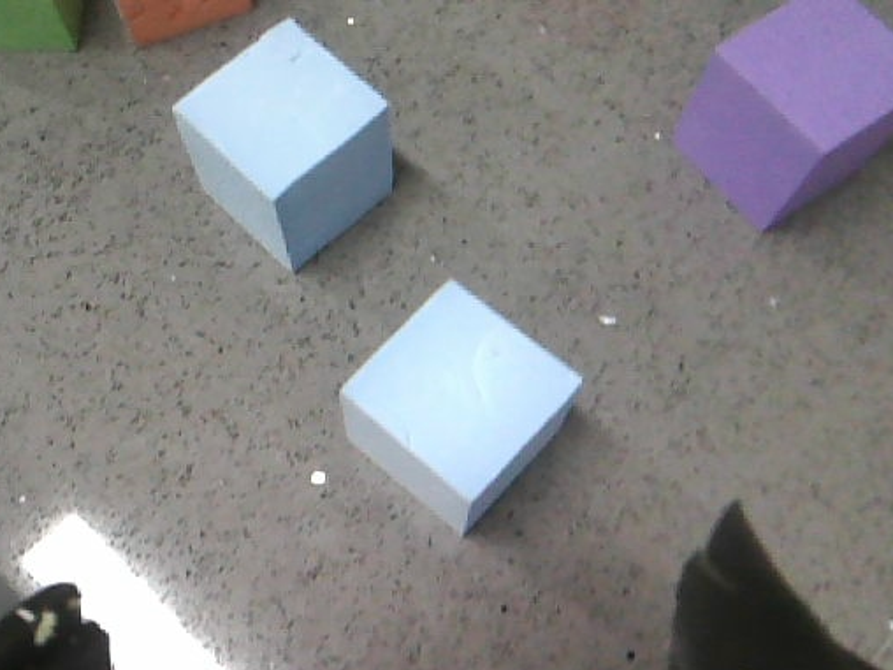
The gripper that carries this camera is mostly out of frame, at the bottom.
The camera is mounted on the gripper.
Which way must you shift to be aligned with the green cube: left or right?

left

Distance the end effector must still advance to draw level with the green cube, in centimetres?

33.9

